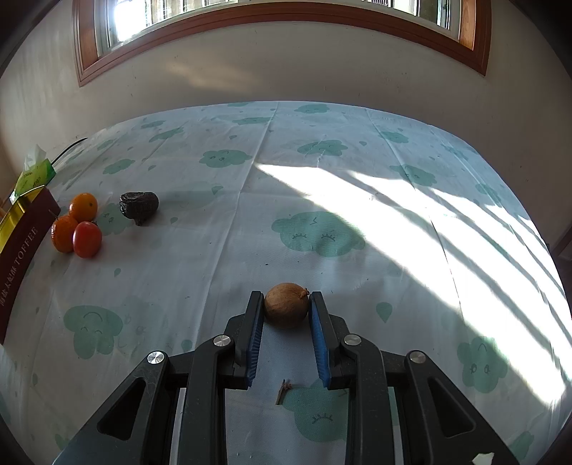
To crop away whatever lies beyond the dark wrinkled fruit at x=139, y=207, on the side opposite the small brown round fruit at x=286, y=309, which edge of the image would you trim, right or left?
left
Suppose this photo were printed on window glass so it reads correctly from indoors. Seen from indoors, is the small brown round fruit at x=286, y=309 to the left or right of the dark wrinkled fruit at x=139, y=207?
right
